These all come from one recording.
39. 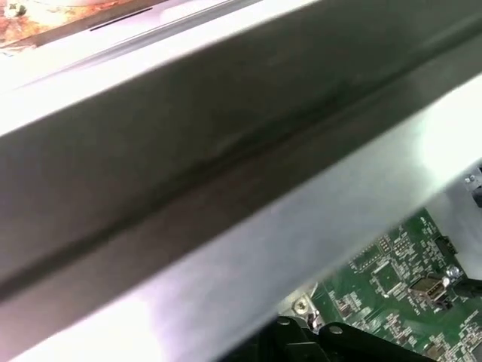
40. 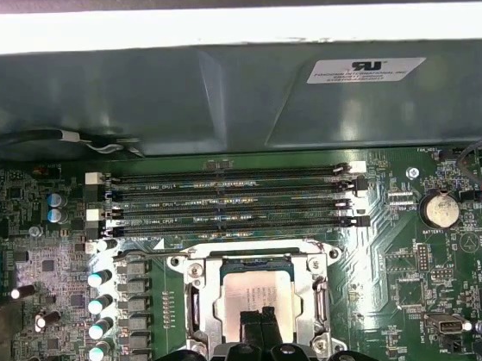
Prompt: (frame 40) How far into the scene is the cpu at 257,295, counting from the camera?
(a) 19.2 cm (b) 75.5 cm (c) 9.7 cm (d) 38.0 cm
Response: (a)

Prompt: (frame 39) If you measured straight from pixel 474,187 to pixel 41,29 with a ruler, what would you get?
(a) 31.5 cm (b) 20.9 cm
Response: (a)

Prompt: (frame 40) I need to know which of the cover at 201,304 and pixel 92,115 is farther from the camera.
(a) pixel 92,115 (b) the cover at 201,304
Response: (b)

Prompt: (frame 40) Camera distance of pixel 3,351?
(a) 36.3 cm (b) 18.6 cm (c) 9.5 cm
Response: (b)

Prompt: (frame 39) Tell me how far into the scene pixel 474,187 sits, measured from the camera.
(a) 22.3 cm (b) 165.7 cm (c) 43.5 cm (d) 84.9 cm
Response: (a)

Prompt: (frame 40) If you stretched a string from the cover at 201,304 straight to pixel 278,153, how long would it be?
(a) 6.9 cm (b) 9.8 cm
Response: (b)

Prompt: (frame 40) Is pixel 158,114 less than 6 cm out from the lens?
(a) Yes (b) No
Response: (b)

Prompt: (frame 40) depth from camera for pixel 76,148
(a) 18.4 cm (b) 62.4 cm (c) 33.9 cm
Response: (a)

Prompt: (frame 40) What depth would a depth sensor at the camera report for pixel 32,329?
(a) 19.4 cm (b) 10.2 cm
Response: (a)

